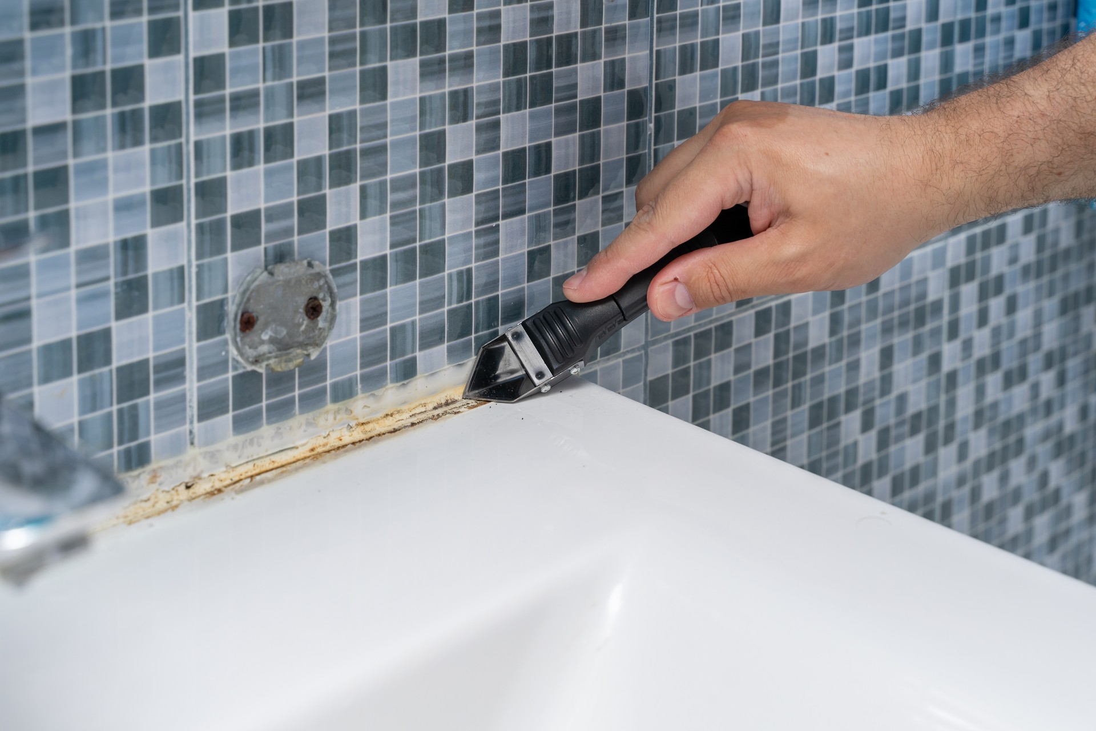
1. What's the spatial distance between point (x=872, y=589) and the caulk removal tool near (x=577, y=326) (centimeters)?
16.9 cm
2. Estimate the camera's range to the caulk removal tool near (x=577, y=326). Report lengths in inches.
28.4 in
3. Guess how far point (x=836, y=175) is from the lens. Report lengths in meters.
0.705 m
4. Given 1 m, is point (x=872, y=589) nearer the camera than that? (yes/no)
Yes
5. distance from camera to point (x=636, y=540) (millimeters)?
655 mm
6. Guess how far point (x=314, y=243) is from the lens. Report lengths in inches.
26.5 in
